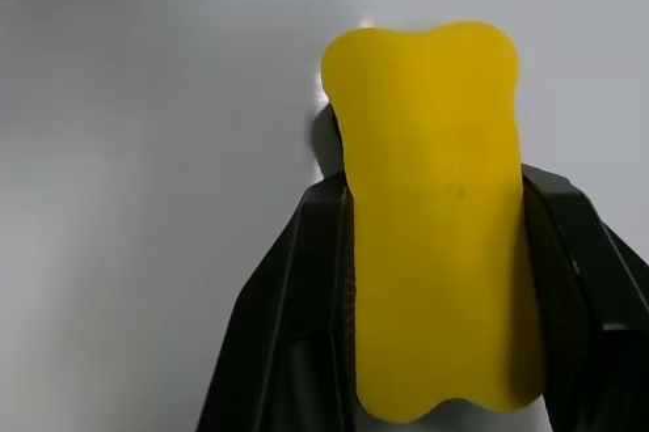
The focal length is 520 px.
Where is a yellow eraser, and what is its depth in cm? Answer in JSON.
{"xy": [447, 330], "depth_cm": 8.1}
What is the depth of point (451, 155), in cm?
8.8
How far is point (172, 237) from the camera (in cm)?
9.7
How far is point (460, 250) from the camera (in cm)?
8.3
